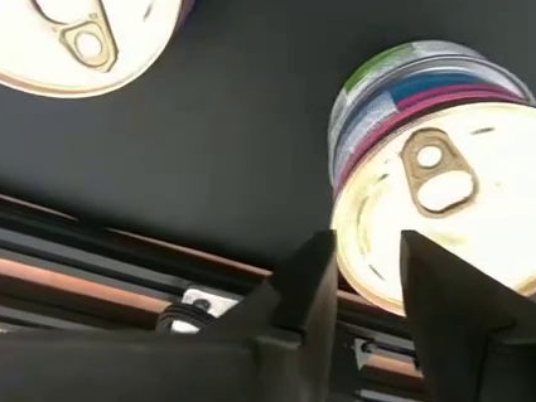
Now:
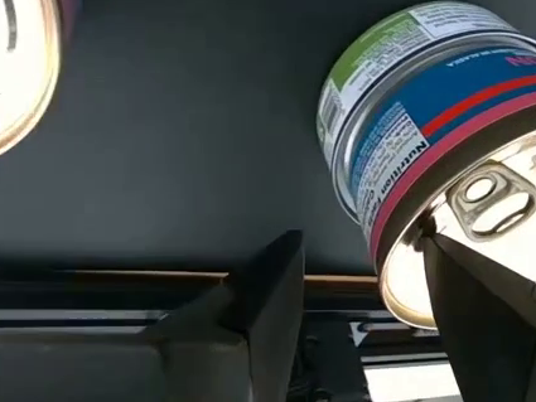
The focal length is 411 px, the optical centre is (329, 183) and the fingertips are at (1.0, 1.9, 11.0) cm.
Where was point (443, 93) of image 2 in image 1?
[418, 85]
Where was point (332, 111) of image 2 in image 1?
[339, 111]
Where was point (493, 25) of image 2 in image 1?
[471, 55]
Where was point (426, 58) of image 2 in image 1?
[414, 69]
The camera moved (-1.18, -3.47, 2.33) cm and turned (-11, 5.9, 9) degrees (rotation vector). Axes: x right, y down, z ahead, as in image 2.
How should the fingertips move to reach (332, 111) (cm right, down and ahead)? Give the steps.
In image 1: (339, 111)
Lens distortion: small
Without the rotation = (339, 111) rotated by (11, -5.9, -9) degrees = (277, 28)
Disparity in y = 28 - 111 = -83 px
Pixels from centre = 28 - 183 = -155 px
Depth = (focal length * move down - pixels from centre * move ahead) / disparity = (411 * (-3.47) - (-155) * 2.33) / (-83) = (-1426.17 - (-361.15)) / (-83) = -1065.02 / (-83) = 12.8 cm
Right of the camera = (x - centre x) * depth / focal length = (332 - 329) * 12.8 / 411 = 0.1 cm
Down from the camera = (y - centre y) * depth / focal length = (111 - 183) * 12.8 / 411 = -2.2 cm
Offset = (right, down, depth) - fingertips = (0.1, -2.2, 12.8) - (1.0, 1.9, 11.0) = (-0.9, -4.1, 1.8) cm
If I closed now, would that point be between the fingertips? no
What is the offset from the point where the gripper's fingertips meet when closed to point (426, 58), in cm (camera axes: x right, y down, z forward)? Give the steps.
In image 1: (414, 69)
Lens distortion: small
Without the rotation = (414, 69) rotated by (11, -5.9, -9) degrees = (349, -29)
Disparity in y = -29 - 58 = -87 px
Pixels from centre = -29 - 183 = -212 px
Depth = (focal length * move down - pixels from centre * move ahead) / disparity = (411 * (-3.47) - (-212) * 2.33) / (-87) = (-1426.17 - (-493.96)) / (-87) = -932.21 / (-87) = 10.7 cm
Right of the camera = (x - centre x) * depth / focal length = (426 - 329) * 10.7 / 411 = 2.5 cm
Down from the camera = (y - centre y) * depth / focal length = (58 - 183) * 10.7 / 411 = -3.3 cm
Offset = (right, down, depth) - fingertips = (2.5, -3.3, 10.7) - (1.0, 1.9, 11.0) = (1.5, -5.2, -0.3) cm
If I closed now, would that point be between the fingertips? no
